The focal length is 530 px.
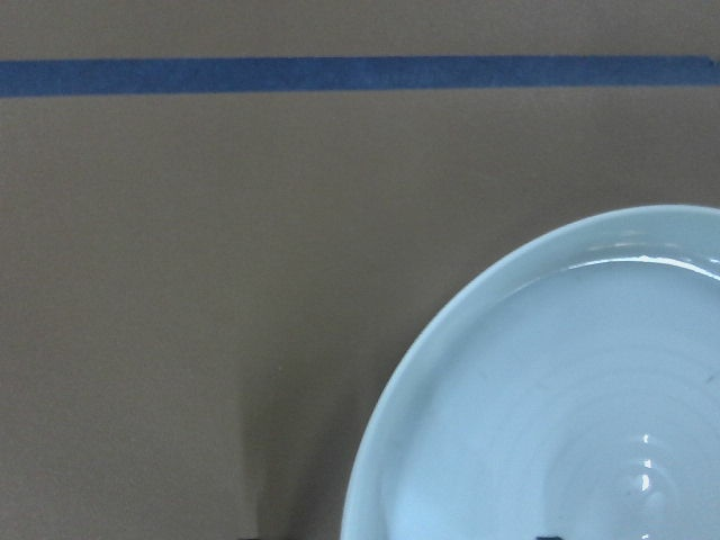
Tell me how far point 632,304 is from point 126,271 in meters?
0.154

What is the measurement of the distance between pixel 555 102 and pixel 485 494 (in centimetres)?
12.5

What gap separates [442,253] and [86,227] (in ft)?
0.347

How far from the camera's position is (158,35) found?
0.155 m

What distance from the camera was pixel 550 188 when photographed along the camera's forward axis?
0.554 feet

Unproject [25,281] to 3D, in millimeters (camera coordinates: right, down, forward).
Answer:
(-95, 1, 150)

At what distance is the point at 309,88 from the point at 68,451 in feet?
0.418

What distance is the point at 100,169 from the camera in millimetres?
153

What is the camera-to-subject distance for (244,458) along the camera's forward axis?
157 mm

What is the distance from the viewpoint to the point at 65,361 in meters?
0.152

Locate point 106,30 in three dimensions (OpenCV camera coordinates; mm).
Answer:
(-74, -72, 153)

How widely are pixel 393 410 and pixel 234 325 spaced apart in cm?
5.4

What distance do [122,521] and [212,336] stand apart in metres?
0.059

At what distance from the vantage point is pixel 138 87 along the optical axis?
0.154m

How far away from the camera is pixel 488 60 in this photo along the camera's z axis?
167 mm

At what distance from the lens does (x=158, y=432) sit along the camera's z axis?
6.09 inches

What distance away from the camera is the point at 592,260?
0.165 meters

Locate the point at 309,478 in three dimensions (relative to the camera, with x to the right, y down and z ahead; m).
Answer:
(-0.015, 0.060, 0.159)
